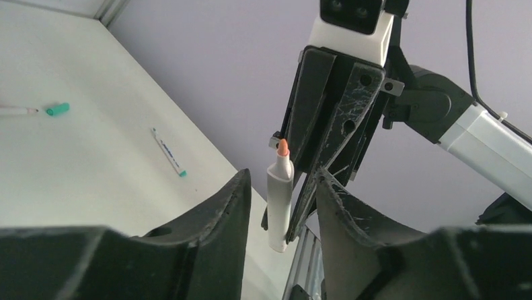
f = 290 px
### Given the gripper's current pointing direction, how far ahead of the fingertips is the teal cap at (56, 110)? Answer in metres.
0.214 metres.

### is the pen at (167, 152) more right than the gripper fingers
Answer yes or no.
No.

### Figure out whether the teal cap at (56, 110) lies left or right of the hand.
Left.

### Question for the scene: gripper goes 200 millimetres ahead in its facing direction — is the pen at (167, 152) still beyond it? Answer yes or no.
Yes.

